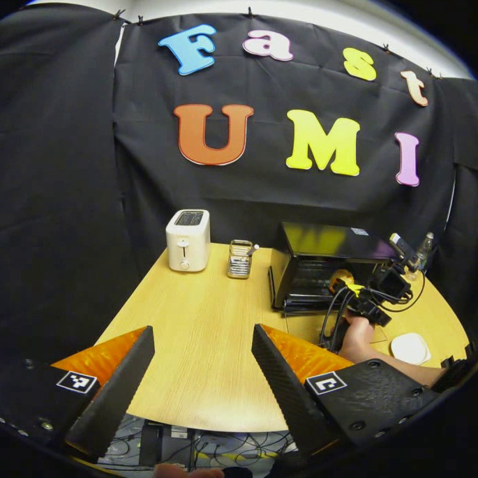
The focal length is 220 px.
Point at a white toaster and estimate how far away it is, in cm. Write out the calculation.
Location: (190, 222)
Edges: (167, 240), (209, 240)
Size in pixels = 209 - 167 = 42 px
Real size ≈ 12.3 cm
Depth = focal length * real size / size in pixels = 220 * 12.3 / 42 = 64.4 cm
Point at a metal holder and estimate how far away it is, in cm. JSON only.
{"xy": [243, 248], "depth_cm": 68.0}
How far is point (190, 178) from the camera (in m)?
0.851
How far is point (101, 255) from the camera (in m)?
0.808
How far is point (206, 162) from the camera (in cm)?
82.7
